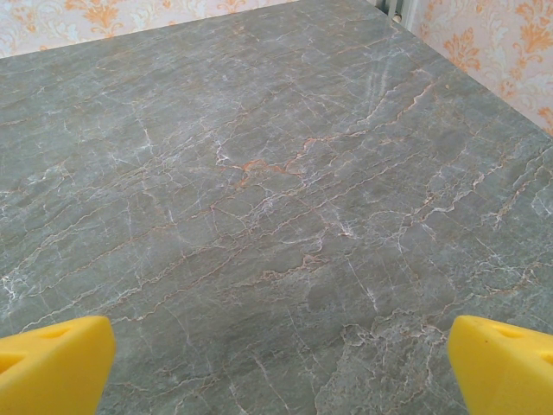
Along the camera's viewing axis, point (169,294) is 17 centimeters out.
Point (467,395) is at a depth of 9 centimeters.
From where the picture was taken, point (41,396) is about 7 centimeters away.
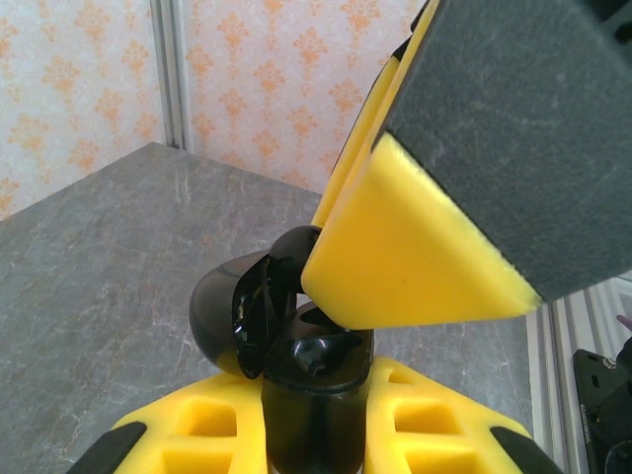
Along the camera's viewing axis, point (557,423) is 40 centimeters out.
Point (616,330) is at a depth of 50 centimeters.
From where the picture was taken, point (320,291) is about 8 centimeters away.
